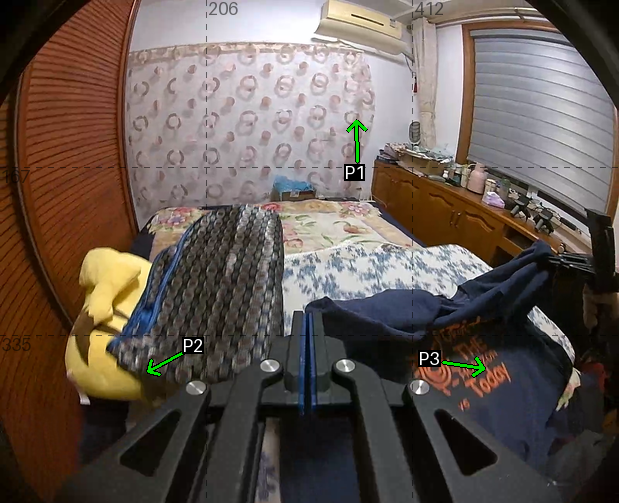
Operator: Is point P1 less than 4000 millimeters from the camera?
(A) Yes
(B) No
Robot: A
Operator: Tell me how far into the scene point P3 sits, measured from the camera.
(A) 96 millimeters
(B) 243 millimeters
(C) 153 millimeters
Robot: B
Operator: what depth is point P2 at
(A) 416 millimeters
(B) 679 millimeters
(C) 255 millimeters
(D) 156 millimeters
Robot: D
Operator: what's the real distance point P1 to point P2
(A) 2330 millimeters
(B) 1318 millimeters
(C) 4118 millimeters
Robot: A
